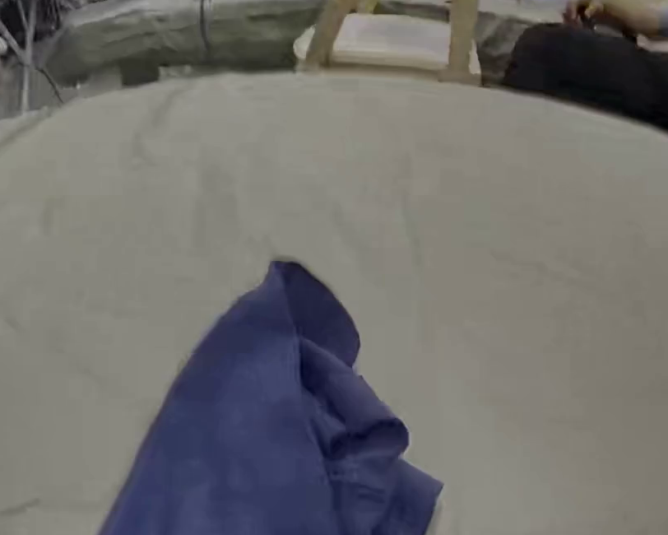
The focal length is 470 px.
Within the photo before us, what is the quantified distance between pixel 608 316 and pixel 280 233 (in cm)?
17.8

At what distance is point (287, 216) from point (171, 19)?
1343 mm

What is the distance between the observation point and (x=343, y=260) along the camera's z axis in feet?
0.781

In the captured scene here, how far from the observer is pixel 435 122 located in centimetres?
40.5

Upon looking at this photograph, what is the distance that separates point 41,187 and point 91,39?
4.315 feet

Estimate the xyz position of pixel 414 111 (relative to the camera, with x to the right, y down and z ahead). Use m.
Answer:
(0.072, -0.147, 0.423)

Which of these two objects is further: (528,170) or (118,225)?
(528,170)

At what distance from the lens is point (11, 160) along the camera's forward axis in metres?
0.373

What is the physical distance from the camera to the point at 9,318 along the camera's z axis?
0.206 meters

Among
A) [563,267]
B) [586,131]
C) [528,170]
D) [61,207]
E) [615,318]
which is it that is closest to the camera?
[615,318]

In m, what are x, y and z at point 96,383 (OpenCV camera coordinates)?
(-0.099, 0.043, 0.173)

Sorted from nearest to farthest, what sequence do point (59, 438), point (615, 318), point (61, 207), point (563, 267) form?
point (59, 438) < point (615, 318) < point (563, 267) < point (61, 207)

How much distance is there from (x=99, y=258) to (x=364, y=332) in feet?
0.499

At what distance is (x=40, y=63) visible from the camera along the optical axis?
1.301 m

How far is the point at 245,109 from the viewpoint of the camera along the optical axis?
41.7cm

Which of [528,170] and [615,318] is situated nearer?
[615,318]

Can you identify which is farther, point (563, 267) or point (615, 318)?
point (563, 267)

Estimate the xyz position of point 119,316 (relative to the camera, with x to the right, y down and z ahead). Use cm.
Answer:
(-10.0, 1.9, 20.5)

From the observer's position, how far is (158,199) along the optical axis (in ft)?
0.945

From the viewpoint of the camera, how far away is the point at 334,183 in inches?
11.92

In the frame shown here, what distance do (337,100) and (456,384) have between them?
33.4 centimetres

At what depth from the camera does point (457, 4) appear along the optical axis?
0.707 m

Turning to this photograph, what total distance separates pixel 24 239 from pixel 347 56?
0.676 metres
